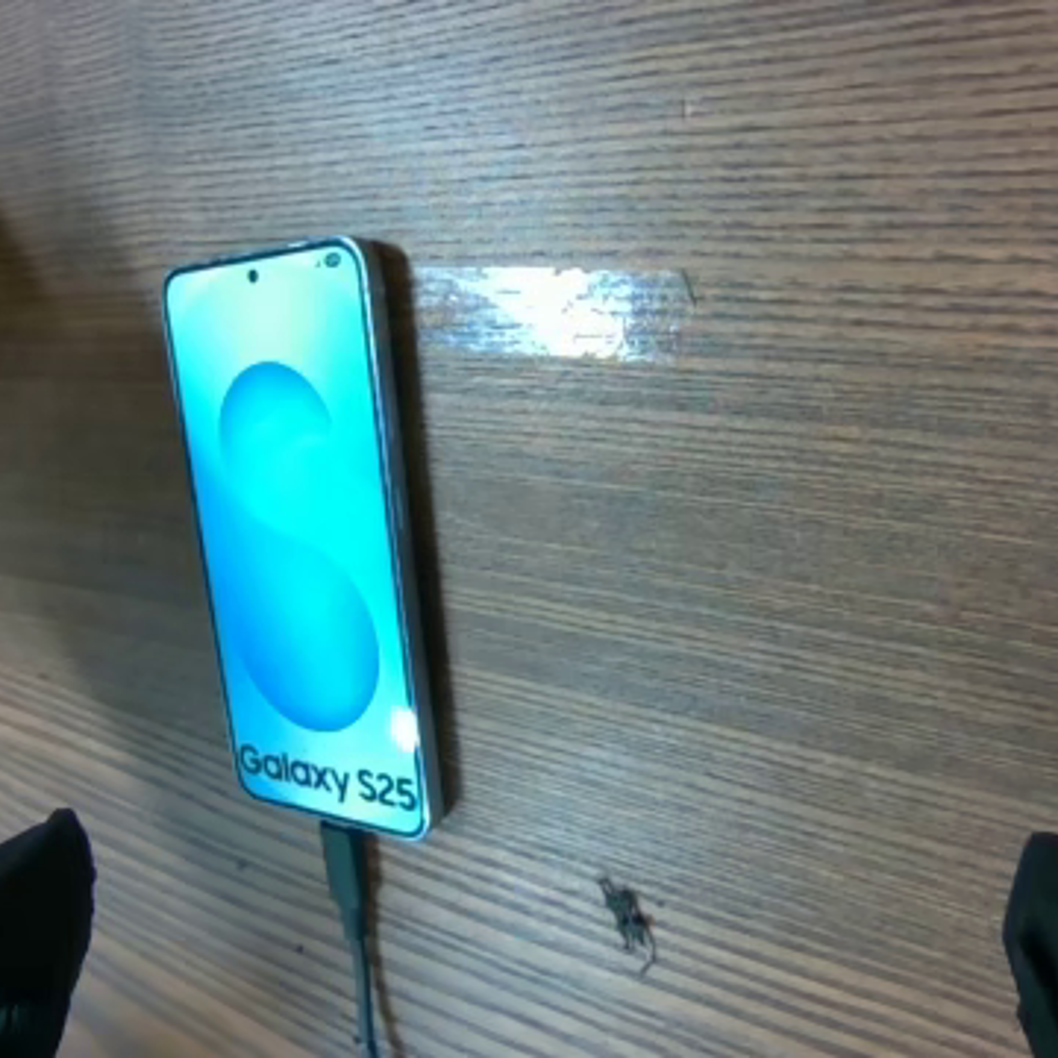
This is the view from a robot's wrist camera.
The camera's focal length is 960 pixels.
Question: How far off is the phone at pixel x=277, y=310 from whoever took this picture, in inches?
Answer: 8.8 in

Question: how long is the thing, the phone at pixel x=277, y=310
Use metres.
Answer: 0.141 m

